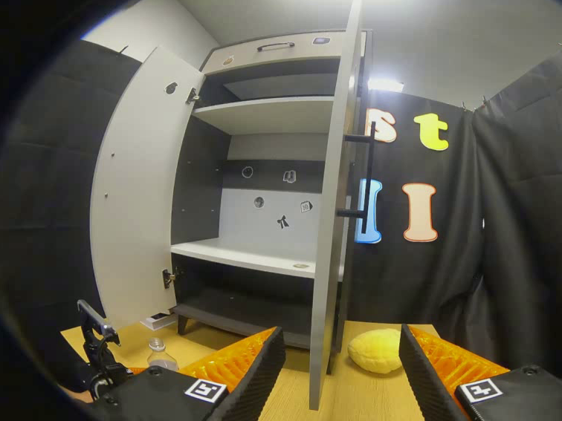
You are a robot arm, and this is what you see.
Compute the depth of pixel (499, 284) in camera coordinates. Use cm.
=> Estimated at 60.0 cm.
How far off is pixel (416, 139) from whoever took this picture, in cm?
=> The depth is 95.6 cm.
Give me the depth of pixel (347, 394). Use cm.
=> Somewhere near 42.6 cm.
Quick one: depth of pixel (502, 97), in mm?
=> Roughly 605 mm.
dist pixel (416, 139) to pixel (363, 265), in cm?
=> That's roughly 73.5 cm.
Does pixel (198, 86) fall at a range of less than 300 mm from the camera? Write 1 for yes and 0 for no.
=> 0
